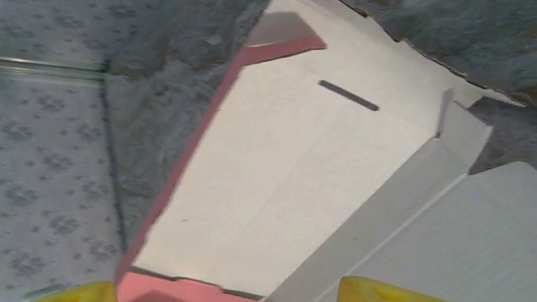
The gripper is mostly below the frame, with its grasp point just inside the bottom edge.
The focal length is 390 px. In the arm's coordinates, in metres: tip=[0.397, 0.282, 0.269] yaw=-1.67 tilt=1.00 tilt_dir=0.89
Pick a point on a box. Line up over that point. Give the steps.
Box: pixel (300, 182)
Spot straight below the gripper: (490, 223)
Gap right in the picture ≈ -0.085 m
Gap up in the picture ≈ 0.022 m
Picture right, in the arm's axes = (cos(yaw), sin(yaw)) = (cos(-1.67), sin(-1.67)) = (-0.099, -0.995)
Picture up, in the arm's axes = (-sin(yaw), cos(yaw)) = (0.995, -0.099)
Move = gap right × picture right + gap up × picture up = -0.085 × (-0.099, -0.995) + 0.022 × (0.995, -0.099) = (0.030, 0.082) m
New position = tip + move = (0.397, 0.282) + (0.030, 0.082) = (0.427, 0.364) m
Distance to move = √(0.030² + 0.082²) = 0.087 m
Already lined up (within 0.02 m)? 0.087 ≥ 0.02, so no
